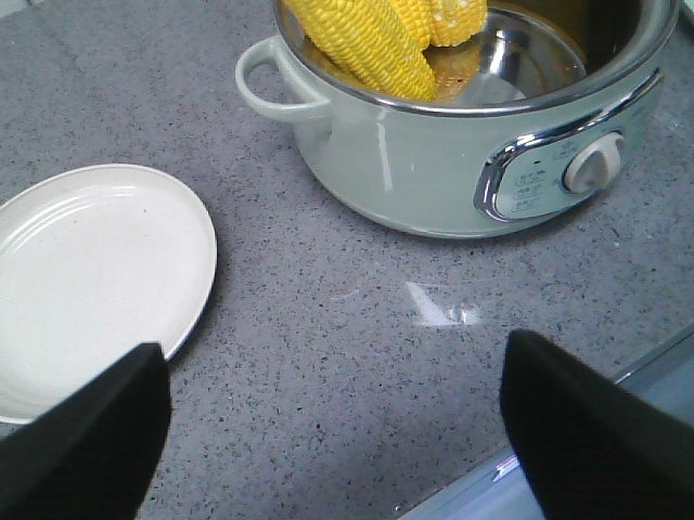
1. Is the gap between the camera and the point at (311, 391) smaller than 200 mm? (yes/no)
no
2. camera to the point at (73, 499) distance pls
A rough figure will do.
The point at (73, 499) sits about 79 mm away.
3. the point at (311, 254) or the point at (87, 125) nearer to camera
The point at (311, 254) is closest.
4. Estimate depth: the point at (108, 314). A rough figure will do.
Roughly 374 mm from the viewpoint.
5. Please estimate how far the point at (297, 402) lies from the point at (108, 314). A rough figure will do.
approx 147 mm
